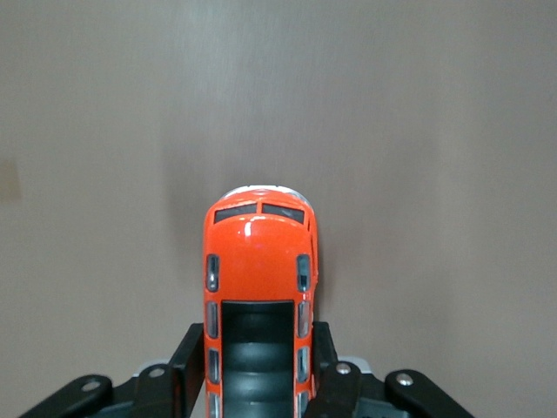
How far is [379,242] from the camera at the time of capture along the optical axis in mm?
174

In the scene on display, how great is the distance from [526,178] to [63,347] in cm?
25.8

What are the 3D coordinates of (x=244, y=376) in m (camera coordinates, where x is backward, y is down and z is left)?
(-0.126, 0.062, 0.014)

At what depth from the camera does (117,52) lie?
17.0 cm

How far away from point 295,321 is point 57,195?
0.14m

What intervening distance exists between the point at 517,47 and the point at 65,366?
287 mm

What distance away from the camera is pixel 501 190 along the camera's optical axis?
0.566 ft

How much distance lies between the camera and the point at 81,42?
0.17 m

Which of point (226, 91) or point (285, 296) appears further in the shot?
point (226, 91)

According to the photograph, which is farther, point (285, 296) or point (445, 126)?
point (445, 126)

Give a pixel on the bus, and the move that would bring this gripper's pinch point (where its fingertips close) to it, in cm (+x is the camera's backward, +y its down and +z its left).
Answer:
(259, 279), offset (3.9, -3.8, -0.2)

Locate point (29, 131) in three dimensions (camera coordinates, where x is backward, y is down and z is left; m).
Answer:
(-0.172, -0.042, 0.130)

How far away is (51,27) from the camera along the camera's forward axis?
0.556 ft

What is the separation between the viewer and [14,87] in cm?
17.1

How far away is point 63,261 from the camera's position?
0.576 ft

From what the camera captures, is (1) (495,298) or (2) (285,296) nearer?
(2) (285,296)

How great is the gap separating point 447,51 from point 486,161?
5.9cm

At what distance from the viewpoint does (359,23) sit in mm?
168
